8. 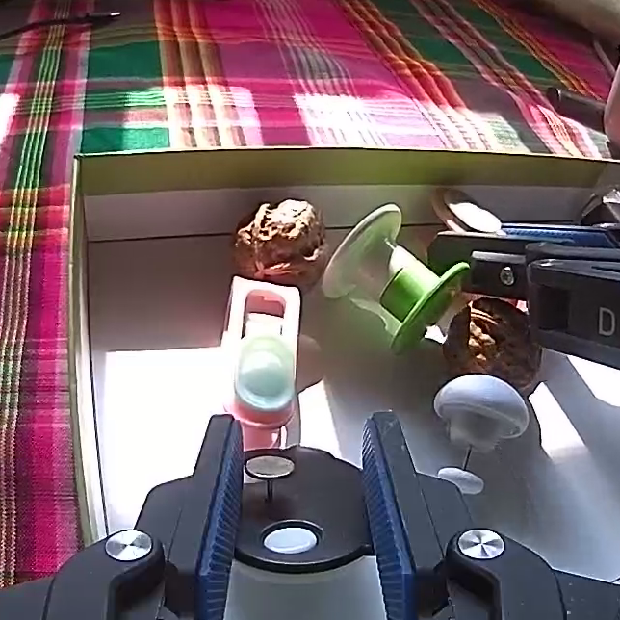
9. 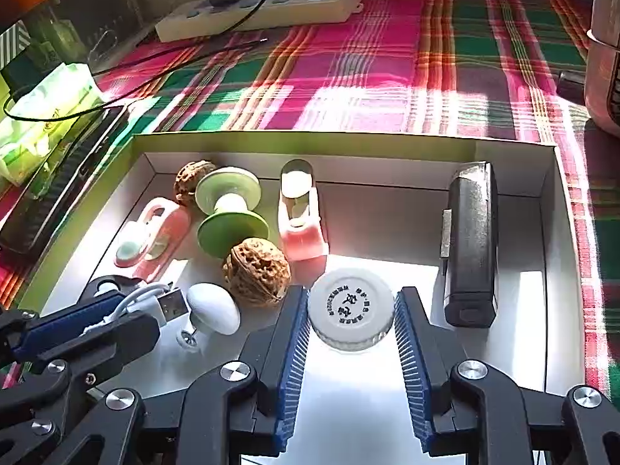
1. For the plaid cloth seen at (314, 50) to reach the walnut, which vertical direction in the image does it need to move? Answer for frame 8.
down
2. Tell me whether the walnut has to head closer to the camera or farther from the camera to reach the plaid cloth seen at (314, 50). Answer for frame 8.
farther
